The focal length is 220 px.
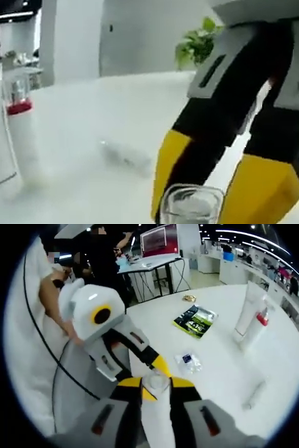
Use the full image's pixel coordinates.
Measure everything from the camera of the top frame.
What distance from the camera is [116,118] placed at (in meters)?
0.580

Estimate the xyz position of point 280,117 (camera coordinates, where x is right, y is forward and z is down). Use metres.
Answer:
(0.048, 0.070, 0.000)

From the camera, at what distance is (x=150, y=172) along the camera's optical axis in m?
0.335

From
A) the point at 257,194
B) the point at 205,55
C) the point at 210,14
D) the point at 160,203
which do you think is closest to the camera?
the point at 257,194

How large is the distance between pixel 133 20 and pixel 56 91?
255.3 centimetres

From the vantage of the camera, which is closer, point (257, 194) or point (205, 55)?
point (257, 194)

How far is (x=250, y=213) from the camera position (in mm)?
61

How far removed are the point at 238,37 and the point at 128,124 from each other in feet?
1.441

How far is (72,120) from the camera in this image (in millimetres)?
567

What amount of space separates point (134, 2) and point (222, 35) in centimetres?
337.6

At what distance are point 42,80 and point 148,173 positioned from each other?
9.393 ft

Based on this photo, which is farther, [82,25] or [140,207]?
[82,25]

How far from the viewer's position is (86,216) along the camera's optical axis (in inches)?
9.33

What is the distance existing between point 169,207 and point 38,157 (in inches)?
10.24

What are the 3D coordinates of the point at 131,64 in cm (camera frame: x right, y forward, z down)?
(-28.9, 328.1, -74.0)

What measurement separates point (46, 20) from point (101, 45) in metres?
1.297

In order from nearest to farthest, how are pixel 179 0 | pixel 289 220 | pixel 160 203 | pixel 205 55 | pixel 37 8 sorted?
1. pixel 160 203
2. pixel 289 220
3. pixel 205 55
4. pixel 179 0
5. pixel 37 8

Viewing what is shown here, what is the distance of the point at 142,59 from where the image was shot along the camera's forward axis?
3137mm

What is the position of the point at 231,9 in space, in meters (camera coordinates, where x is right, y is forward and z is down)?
(0.045, 0.114, -0.064)

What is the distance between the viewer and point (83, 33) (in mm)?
2626

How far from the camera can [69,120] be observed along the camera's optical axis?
0.566 meters

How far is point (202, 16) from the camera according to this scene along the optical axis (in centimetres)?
244.8

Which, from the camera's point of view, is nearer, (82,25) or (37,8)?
(82,25)
